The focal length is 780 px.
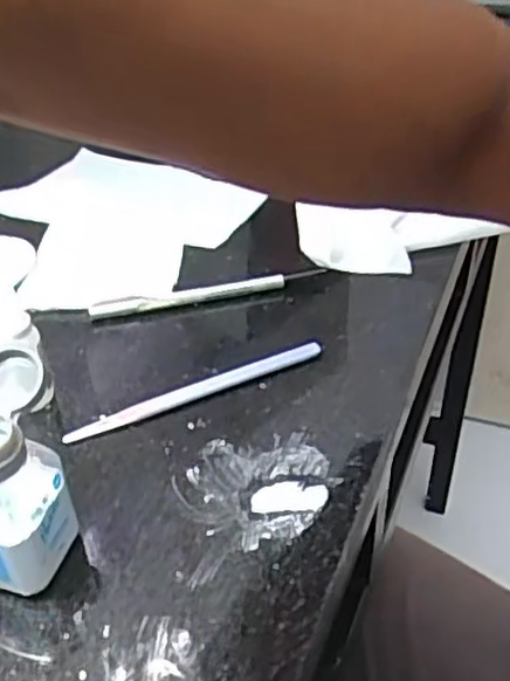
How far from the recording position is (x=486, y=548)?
4.710ft

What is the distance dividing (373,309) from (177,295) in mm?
113

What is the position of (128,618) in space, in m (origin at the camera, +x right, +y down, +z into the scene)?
(-0.049, 0.108, 0.294)

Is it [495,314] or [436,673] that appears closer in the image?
[436,673]

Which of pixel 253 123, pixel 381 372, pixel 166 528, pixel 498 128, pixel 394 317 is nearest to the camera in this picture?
pixel 253 123

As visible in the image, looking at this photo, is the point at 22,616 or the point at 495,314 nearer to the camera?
the point at 22,616

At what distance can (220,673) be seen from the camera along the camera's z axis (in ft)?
0.904

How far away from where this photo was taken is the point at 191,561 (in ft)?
1.034

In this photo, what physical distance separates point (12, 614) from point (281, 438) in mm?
145

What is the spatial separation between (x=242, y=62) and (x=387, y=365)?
0.747 feet

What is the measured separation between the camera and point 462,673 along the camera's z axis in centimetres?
54.0

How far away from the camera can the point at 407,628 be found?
21.95 inches

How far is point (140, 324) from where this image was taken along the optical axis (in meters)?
0.451

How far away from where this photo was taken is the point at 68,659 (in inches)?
11.02

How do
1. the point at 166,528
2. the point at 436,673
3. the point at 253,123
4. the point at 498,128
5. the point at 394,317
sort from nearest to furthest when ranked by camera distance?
the point at 253,123, the point at 498,128, the point at 166,528, the point at 394,317, the point at 436,673

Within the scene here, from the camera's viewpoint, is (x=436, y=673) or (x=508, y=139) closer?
(x=508, y=139)

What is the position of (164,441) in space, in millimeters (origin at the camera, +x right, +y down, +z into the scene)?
(-44, 49, 370)

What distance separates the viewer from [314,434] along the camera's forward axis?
1.218 ft

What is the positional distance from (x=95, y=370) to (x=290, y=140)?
0.208m

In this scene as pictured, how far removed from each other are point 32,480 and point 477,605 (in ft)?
1.325

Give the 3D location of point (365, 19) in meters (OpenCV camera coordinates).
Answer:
(0.034, -0.100, 0.254)

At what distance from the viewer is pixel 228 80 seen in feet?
0.696
